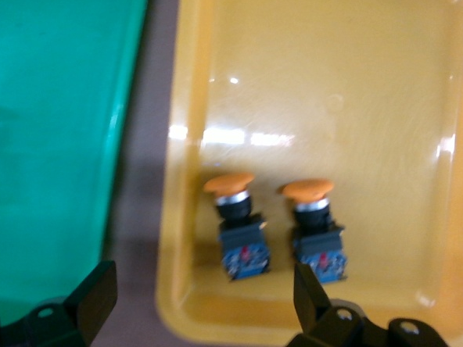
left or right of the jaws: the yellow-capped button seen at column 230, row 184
Right
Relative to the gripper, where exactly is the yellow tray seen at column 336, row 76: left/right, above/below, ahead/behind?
10.4 cm to the right / 11.9 cm up / 10.5 cm forward
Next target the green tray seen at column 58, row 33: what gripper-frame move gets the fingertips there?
12.9 cm to the left / 15.4 cm up / 10.4 cm forward
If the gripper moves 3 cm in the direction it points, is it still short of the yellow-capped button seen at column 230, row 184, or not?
Yes
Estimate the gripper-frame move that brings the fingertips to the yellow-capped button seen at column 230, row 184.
1.3 cm to the right / 3.3 cm up / 7.1 cm forward
